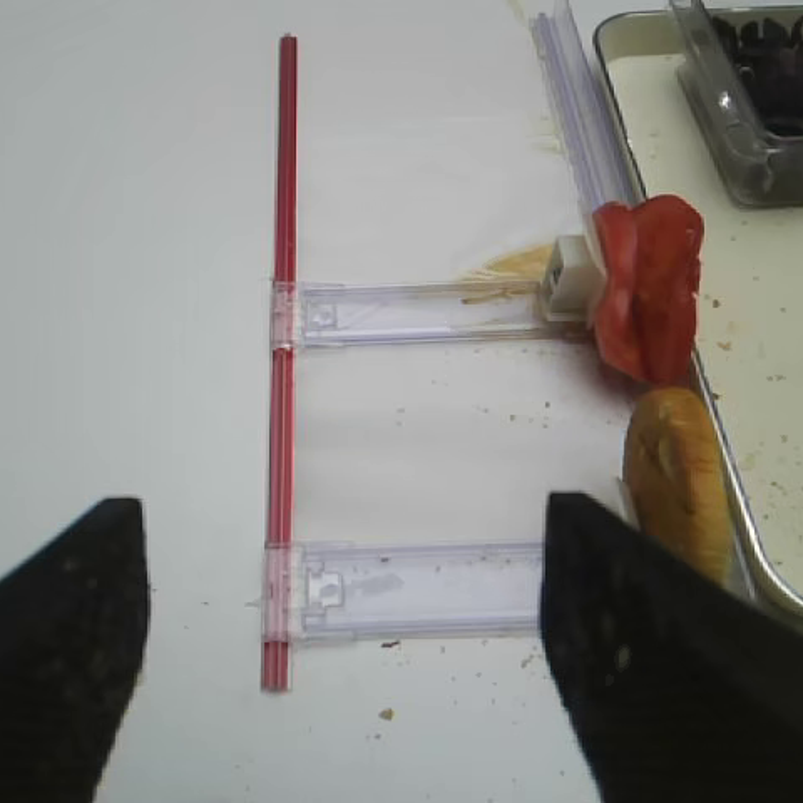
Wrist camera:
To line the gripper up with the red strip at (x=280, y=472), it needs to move 2.5cm to the left.
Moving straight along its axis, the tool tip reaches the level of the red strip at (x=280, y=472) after 21.9cm.
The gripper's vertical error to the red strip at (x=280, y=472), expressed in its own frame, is 10.8cm down.
